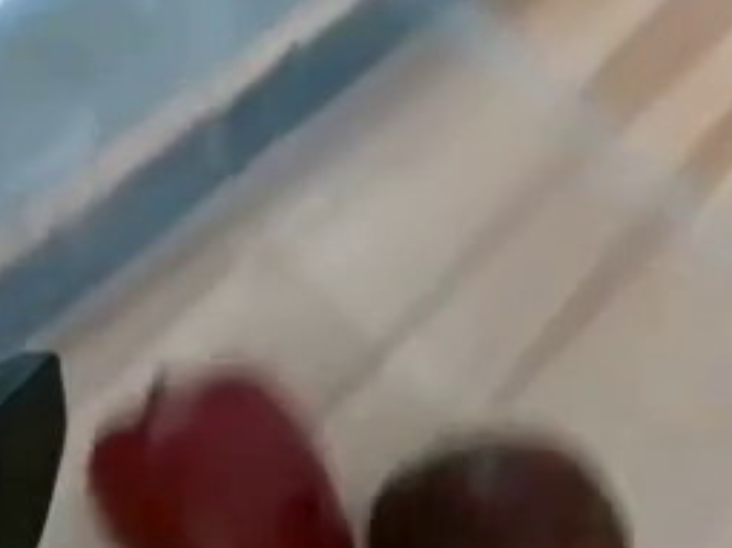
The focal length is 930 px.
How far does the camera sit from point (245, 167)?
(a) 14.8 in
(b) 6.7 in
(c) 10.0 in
(a) 14.8 in
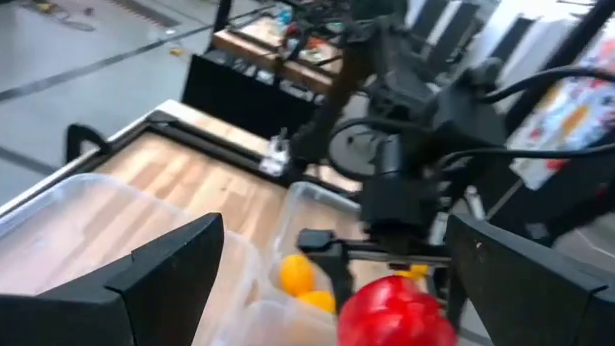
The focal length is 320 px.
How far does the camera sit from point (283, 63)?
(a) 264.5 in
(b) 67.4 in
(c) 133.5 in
(b) 67.4 in
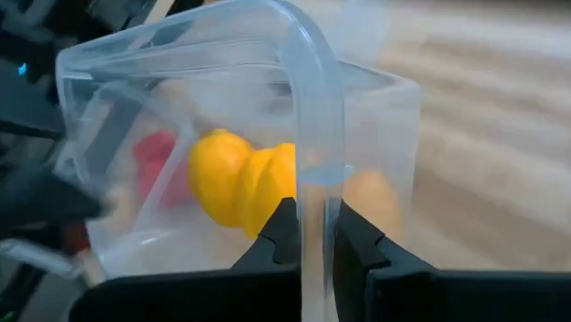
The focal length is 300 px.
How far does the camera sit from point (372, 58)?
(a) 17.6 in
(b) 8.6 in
(a) 17.6 in
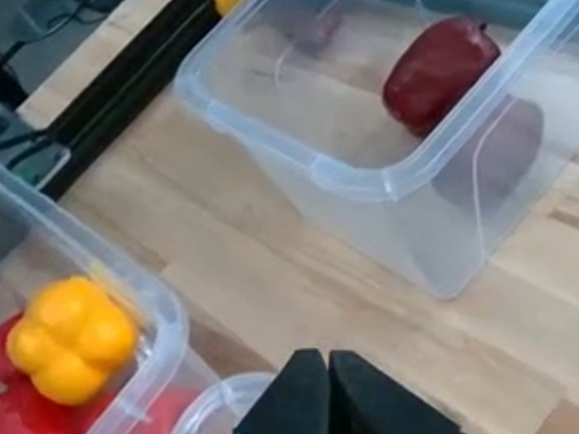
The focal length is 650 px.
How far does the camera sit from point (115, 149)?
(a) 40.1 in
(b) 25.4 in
(b) 25.4 in
